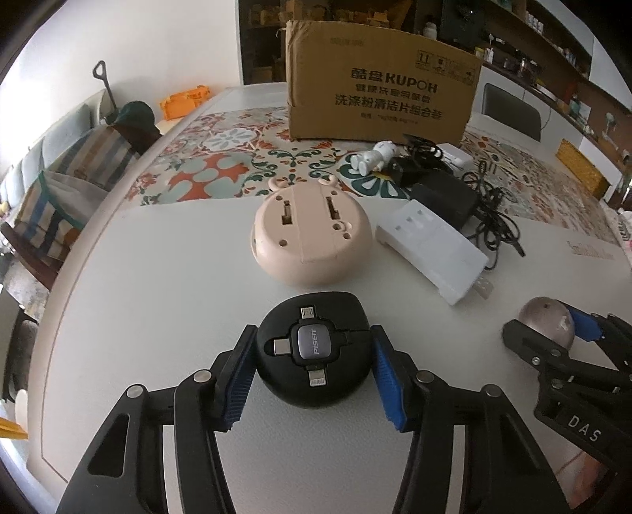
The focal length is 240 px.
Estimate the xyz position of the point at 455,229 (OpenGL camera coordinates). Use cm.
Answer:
(10.3, 2.8, -15.3)

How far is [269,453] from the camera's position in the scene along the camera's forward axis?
0.291ft

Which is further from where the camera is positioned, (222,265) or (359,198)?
(359,198)

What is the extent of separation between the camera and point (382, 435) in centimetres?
9.4

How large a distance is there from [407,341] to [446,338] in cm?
2.6

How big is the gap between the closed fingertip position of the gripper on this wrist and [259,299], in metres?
0.037

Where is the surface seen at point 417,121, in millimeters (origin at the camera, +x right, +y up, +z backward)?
(122, 173, -227)

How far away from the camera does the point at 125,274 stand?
145 millimetres

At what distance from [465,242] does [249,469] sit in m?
0.190

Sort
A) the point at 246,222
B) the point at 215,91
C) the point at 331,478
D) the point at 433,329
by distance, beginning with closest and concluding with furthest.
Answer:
the point at 331,478
the point at 433,329
the point at 246,222
the point at 215,91

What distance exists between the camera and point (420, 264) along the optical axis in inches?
5.55

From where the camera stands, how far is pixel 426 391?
0.066 m

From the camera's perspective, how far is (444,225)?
155mm

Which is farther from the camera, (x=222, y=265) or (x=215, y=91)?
(x=215, y=91)

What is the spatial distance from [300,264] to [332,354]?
0.154 ft

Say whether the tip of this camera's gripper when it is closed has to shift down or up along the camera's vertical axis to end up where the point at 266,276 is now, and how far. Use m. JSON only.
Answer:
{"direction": "up", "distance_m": 0.030}

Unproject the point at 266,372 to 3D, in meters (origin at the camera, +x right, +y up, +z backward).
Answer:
(-0.019, -0.042, -0.091)

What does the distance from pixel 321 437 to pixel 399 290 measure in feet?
0.315

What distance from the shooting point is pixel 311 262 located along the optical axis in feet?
0.387

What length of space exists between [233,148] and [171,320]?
21.7 cm

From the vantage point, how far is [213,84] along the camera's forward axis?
3.689 feet

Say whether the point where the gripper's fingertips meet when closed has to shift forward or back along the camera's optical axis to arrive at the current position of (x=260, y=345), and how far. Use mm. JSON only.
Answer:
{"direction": "back", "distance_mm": 34}

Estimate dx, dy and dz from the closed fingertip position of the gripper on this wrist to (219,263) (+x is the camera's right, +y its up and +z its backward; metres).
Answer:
(-0.063, 0.039, -0.023)

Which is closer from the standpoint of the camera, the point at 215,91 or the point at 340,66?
the point at 340,66

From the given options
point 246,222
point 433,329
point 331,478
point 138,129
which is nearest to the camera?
point 331,478

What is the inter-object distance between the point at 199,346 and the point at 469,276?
0.167 m

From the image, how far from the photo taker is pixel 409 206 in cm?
16.6
